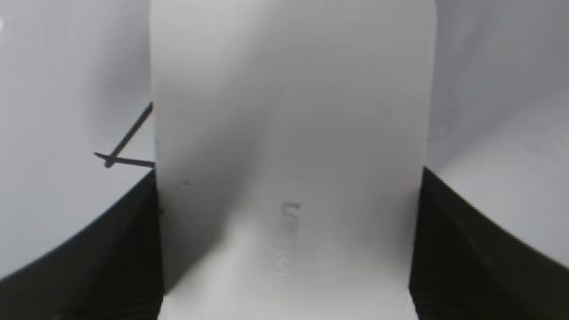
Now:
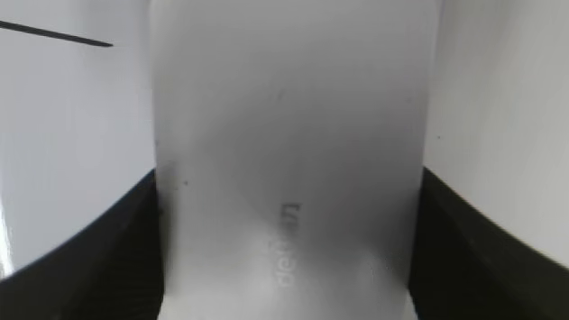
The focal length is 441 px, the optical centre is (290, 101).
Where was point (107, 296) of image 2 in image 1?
on the gripper
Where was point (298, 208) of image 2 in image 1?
moved
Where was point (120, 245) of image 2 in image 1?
on the gripper
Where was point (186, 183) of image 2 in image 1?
moved
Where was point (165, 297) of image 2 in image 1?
moved
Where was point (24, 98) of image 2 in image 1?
out of view
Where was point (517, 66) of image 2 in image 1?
out of view
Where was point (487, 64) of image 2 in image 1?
out of view
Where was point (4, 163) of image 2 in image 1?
out of view
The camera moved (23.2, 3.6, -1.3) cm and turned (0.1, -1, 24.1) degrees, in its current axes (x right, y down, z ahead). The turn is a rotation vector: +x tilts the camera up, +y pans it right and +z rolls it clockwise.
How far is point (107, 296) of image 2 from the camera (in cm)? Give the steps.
In image 1: it moves with the camera, so can't triangulate
Estimated depth ≈ 7.4 cm
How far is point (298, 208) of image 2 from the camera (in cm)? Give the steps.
In image 1: it moved, so can't triangulate
Estimated depth ≈ 9.8 cm
